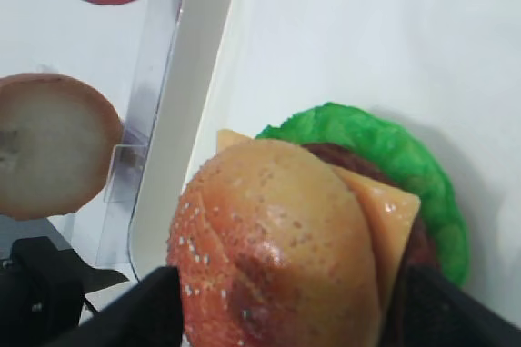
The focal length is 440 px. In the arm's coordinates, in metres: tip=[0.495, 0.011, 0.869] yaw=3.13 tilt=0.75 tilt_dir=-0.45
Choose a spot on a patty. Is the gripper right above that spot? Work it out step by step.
Patty: pixel (421, 249)
Going straight down, the gripper lands at: (297, 293)
Offset right in the image ≈ 0.014 m
Offset up in the image ≈ 0.008 m
Image right, in the arm's axes = (cos(yaw), sin(yaw)) = (cos(3.13), sin(3.13)) = (-1.000, 0.012)
Image up, in the arm's axes = (-sin(yaw), cos(yaw)) = (-0.012, -1.000)
Move = offset right · image right + offset up · image up = 0.014 · (-1.000, 0.012) + 0.008 · (-0.012, -1.000) = (-0.014, -0.008) m
Goal = tip + move = (0.495, 0.011) + (-0.014, -0.008) = (0.481, 0.003) m
Distance to move = √((-0.014)² + (-0.008)²) = 0.016 m
Lined up (within 0.02 m)? 0.016 < 0.02, so yes
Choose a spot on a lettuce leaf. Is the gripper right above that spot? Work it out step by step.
Lettuce leaf: pixel (378, 140)
Going straight down, the gripper lands at: (297, 293)
Offset right in the image ≈ -0.010 m (measured in the arm's xy plane; from this camera angle, the point appears right of the landing spot)
Offset up in the image ≈ 0.046 m
Image right, in the arm's axes = (cos(yaw), sin(yaw)) = (cos(3.13), sin(3.13)) = (-1.000, 0.012)
Image up, in the arm's axes = (-sin(yaw), cos(yaw)) = (-0.012, -1.000)
Move = offset right · image right + offset up · image up = -0.010 · (-1.000, 0.012) + 0.046 · (-0.012, -1.000) = (0.009, -0.046) m
Goal = tip + move = (0.495, 0.011) + (0.009, -0.046) = (0.504, -0.035) m
Distance to move = √(0.009² + (-0.046)²) = 0.047 m
Lined up (within 0.02 m)? 0.047 ≥ 0.02, so no
